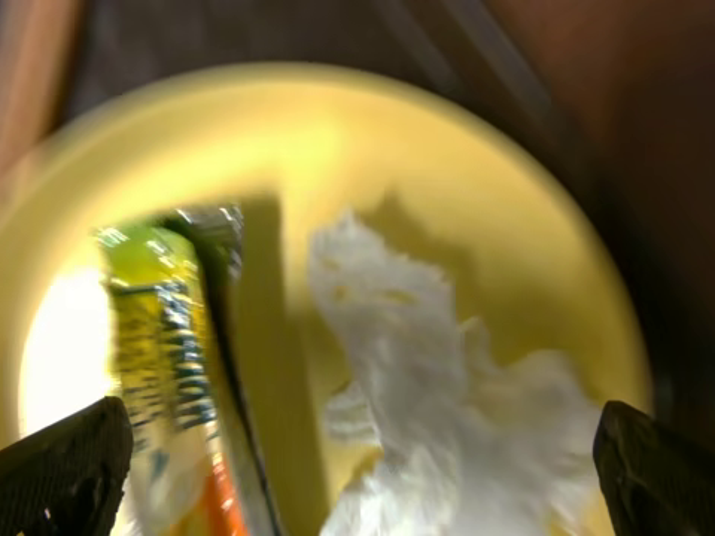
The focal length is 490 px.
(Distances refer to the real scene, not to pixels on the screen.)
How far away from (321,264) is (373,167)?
0.097 ft

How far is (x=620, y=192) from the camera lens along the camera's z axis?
5.52 inches

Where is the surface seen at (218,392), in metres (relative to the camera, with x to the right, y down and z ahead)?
(-0.037, 0.033, 0.128)

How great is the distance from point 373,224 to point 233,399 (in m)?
0.061

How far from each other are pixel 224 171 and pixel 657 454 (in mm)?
111

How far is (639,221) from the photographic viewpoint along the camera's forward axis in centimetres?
14.1

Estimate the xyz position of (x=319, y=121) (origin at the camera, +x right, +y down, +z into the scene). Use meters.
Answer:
(-0.009, -0.036, 0.120)

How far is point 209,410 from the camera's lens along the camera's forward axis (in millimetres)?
127

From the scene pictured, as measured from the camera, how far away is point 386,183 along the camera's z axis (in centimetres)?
12.8

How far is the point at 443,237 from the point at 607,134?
5.9 centimetres

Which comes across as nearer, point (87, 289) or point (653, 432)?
point (653, 432)

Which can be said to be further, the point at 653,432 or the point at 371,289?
the point at 371,289

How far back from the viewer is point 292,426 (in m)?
0.136

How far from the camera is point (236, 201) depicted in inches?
5.06

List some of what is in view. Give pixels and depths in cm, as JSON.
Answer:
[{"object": "plate", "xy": [329, 164], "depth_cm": 12.6}, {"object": "crumpled white tissue", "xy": [450, 402], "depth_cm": 12.9}, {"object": "green-and-orange wrapper", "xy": [167, 371], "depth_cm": 12.4}]

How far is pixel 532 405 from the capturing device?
0.128 m

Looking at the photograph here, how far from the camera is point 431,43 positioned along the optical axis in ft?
0.431
